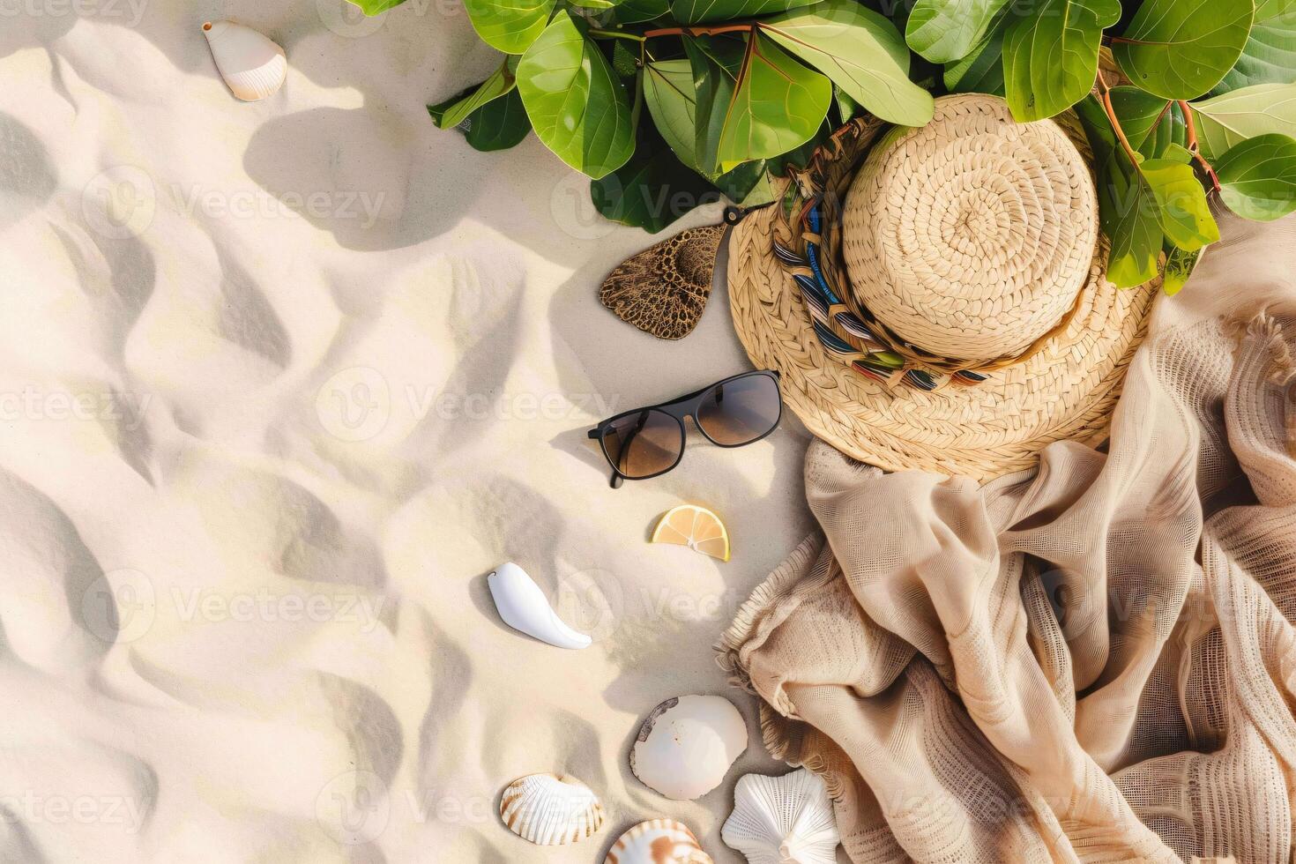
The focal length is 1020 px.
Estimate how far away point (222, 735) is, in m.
0.794
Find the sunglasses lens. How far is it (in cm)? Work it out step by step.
Location: (643, 443)
Endpoints: (603, 450), (683, 435)
Size in the image = √((683 − 603)² + (450 − 435)²) = 81 px
Actual size ≈ 6.4 cm
Distance from the camera = focal length × actual size ÷ size in the image = 1020 × 6.4 ÷ 81 = 80.6 cm
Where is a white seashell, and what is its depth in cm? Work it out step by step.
Location: (688, 745)
Endpoints: (639, 778), (738, 712)
Size in the image = √((738 − 639)² + (778 − 712)²) = 119 px
Actual size ≈ 9.6 cm
Distance from the camera = focal length × actual size ÷ size in the image = 1020 × 9.6 ÷ 119 = 82.3 cm
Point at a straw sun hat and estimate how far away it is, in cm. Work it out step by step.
Location: (939, 293)
Endpoints: (733, 250), (1144, 331)
Size in the image = √((1144 − 733)² + (331 − 250)²) = 419 px
Actual size ≈ 31.6 cm
Distance from the camera = focal length × actual size ÷ size in the image = 1020 × 31.6 ÷ 419 = 76.9 cm
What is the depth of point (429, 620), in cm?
80.7
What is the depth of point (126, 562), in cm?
78.6
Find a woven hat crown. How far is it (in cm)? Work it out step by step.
Location: (971, 231)
Endpoints: (885, 324), (1061, 130)
Size in the image = √((1061 − 885)² + (324 − 130)²) = 262 px
Actual size ≈ 18.6 cm
Distance from the camera = focal length × actual size ÷ size in the image = 1020 × 18.6 ÷ 262 = 72.4 cm
